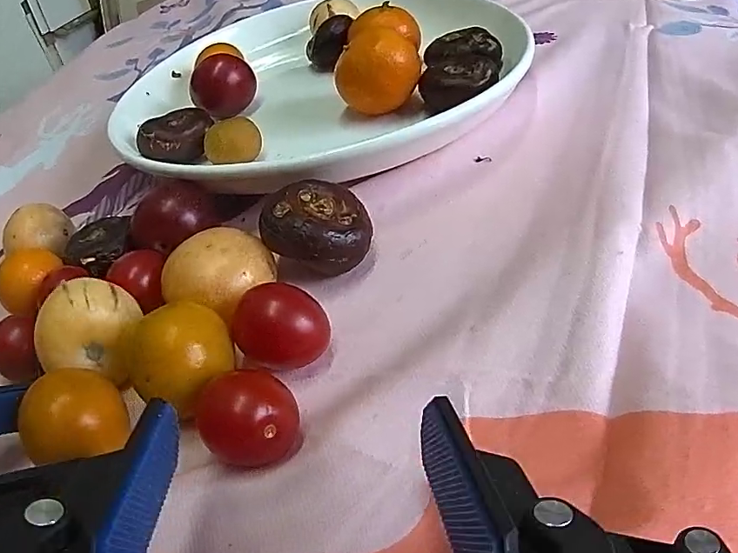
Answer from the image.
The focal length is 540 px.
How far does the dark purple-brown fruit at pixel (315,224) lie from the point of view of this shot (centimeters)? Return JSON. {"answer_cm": 19.3}
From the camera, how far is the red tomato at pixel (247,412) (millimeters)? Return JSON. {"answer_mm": 144}
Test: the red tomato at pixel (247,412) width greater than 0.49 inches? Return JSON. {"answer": true}
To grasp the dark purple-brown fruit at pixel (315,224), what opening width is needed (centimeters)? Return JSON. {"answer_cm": 4.3}
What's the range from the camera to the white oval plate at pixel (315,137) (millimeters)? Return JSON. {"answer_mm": 280}
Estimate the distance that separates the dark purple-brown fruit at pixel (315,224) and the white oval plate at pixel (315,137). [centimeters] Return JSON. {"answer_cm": 10.3}
